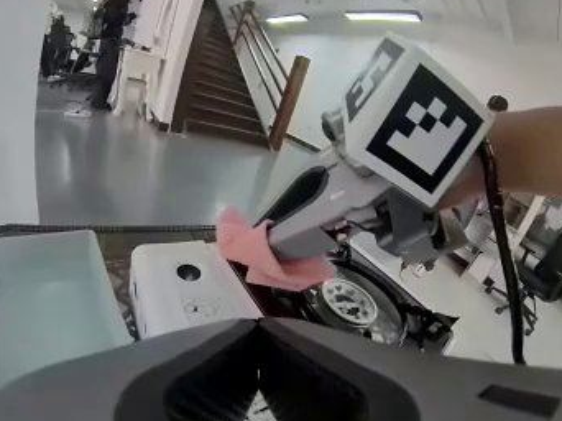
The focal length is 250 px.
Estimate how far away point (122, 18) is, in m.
2.260
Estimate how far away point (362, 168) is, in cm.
14.9
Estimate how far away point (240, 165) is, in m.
2.386
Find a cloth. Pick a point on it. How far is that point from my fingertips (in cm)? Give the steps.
Where the fingertips would meet: at (268, 306), depth ≈ 11.0 cm
Cloth: at (245, 247), depth ≈ 20.3 cm
Forward = object depth - fingertip depth = 20.3 - 11.0 = 9.3 cm
Right of the fingertips ≈ -1.3 cm
Down from the fingertips ≈ -0.8 cm
Total distance = √(forward² + right² + down²) = √(9.3² + (-1.3)² + (-0.8)²) = 9.4 cm
